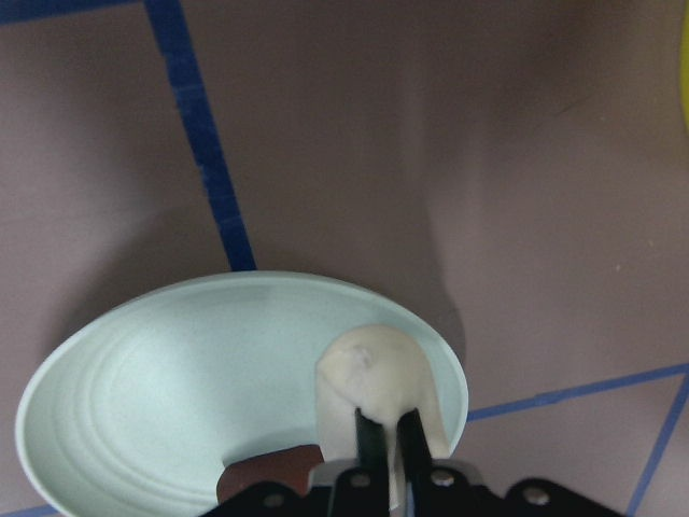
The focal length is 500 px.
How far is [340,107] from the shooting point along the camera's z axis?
16.8 centimetres

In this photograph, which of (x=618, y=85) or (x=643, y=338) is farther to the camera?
(x=643, y=338)

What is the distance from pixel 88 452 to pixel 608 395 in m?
0.29

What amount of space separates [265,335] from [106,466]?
111mm

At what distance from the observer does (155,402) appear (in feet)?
0.76

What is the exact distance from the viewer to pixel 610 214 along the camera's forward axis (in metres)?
0.22

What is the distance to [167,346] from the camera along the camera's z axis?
0.698 ft

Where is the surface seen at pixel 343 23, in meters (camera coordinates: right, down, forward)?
(-0.002, -0.072, 0.153)

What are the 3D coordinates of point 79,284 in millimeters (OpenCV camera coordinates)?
(-104, 11, 191)

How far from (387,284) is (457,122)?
7.5 centimetres

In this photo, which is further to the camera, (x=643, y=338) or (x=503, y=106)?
(x=643, y=338)

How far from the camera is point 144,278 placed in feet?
0.64

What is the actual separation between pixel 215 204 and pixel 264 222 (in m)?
0.02

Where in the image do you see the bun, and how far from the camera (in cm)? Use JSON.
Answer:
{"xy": [371, 372], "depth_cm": 16.9}

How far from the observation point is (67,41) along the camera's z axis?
143mm

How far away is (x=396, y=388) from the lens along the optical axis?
16.0 cm

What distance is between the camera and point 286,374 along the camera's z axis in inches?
9.29

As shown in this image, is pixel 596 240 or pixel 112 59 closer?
pixel 112 59
